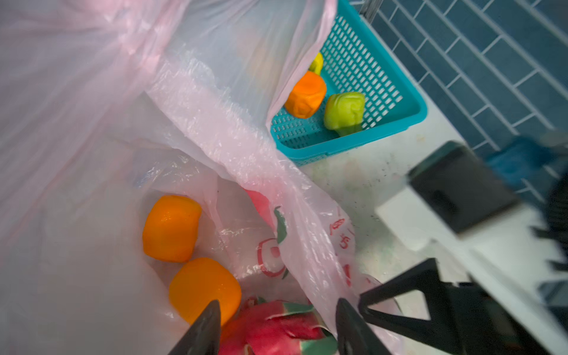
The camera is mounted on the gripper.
Seen from the camera, the firm-looking dragon fruit @ 276,329 lies at a depth of 0.179 m.
Of point 503,17 and point 227,157, the one in front from the camera's view is point 227,157.
From the camera's viewpoint, the closer of point 447,223 and point 227,159 is point 447,223.
The camera depth at point 484,189 is 0.079 m.
Going straight from point 227,159 to the firm-looking dragon fruit @ 276,329 covers 0.145 m.
